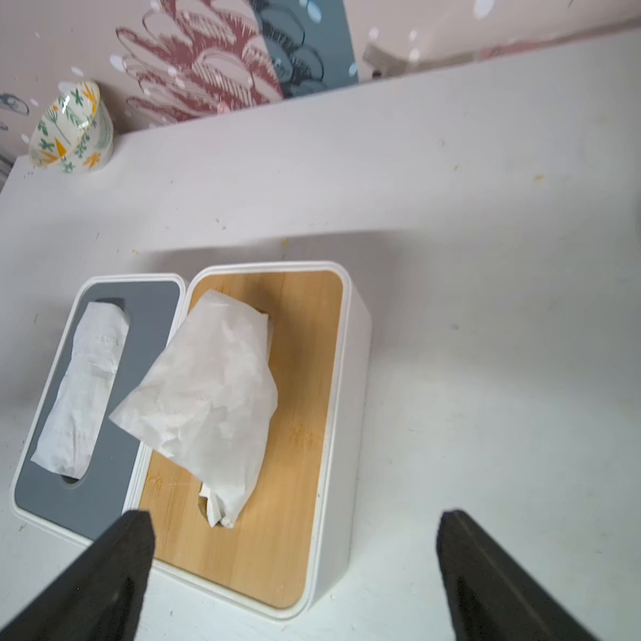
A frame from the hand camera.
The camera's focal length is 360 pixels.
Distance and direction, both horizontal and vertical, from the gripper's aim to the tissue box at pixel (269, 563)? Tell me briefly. Roughly 0.011 meters left and 0.095 meters down.
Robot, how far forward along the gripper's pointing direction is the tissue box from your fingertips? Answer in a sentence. It's 0.050 meters.
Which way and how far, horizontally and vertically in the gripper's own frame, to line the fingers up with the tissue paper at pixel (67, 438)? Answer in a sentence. Shift 0.159 meters left and 0.096 meters down.
